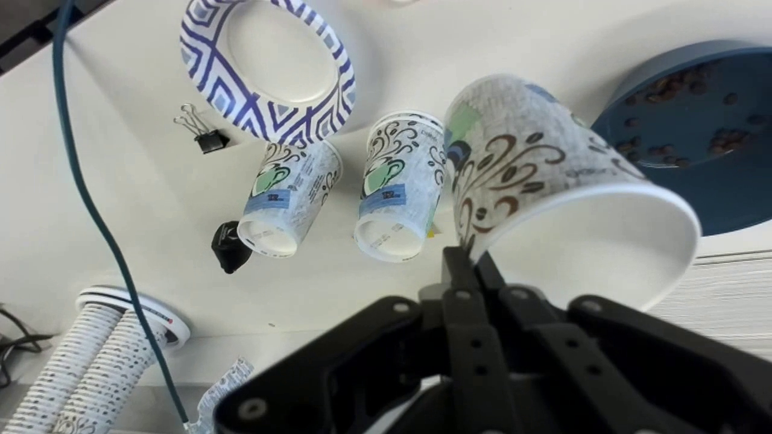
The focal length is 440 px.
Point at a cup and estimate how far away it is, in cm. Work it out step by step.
Pixel: (301, 170)
Edges: (254, 183), (321, 208)
Size in the image = sqrt((321 - 254)^2 + (208 - 183)^2) = 72 px
Physical size: about 7.0 cm
Depth = focal length * physical size / size in the image = 440 * 7.0 / 72 = 42.8 cm
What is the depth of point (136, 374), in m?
0.817
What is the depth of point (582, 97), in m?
0.386
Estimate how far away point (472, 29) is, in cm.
35.6
